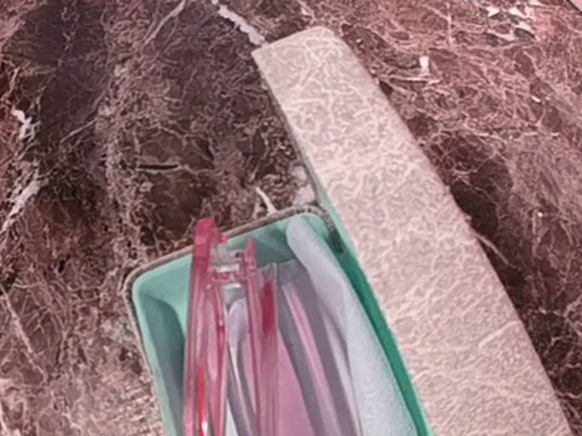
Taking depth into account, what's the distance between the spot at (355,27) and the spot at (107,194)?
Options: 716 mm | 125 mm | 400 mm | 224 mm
125 mm
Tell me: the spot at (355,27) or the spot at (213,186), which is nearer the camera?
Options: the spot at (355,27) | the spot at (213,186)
the spot at (213,186)
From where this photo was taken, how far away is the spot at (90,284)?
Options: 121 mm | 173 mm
173 mm
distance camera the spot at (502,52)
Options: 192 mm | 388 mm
192 mm
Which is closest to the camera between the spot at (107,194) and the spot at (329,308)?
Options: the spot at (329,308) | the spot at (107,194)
the spot at (329,308)
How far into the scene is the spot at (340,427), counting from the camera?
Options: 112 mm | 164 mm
112 mm
